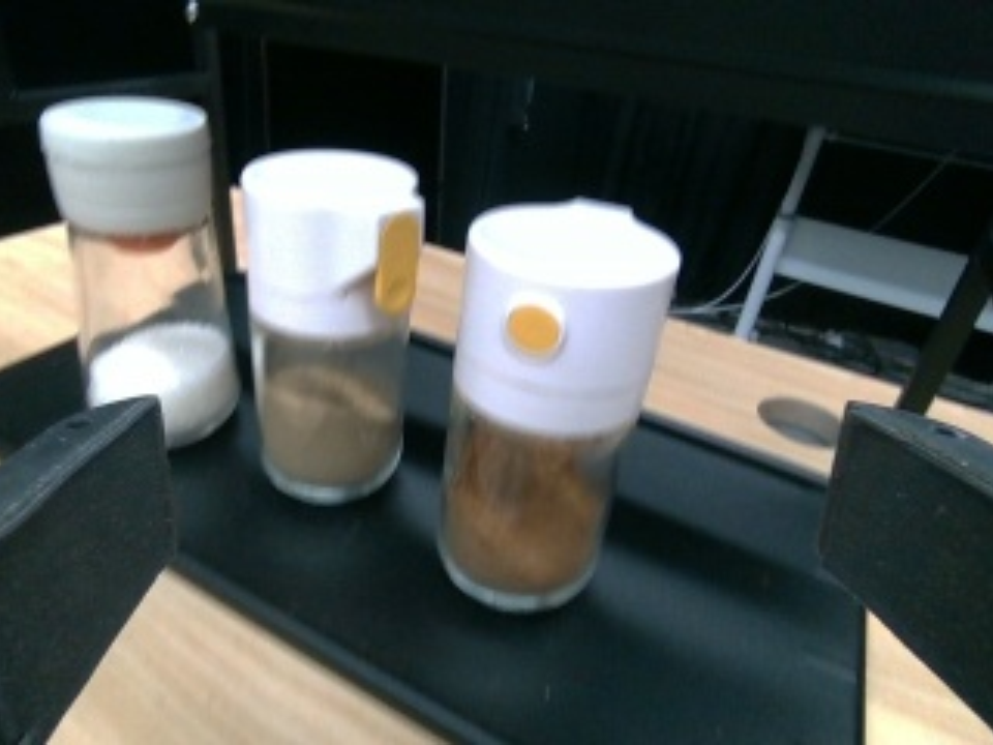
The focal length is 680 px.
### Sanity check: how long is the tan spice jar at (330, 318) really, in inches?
Probably 5.4 in.

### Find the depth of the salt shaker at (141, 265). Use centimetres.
25.2 cm from the camera.

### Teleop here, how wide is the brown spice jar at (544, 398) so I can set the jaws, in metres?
About 0.054 m, judging by the image.

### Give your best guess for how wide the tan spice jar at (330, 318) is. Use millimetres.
I'd say 54 mm.

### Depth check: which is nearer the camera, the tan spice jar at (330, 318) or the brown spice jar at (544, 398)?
The brown spice jar, it seems.

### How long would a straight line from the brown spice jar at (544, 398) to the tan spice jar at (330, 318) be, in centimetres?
It comes to 8.0 cm.

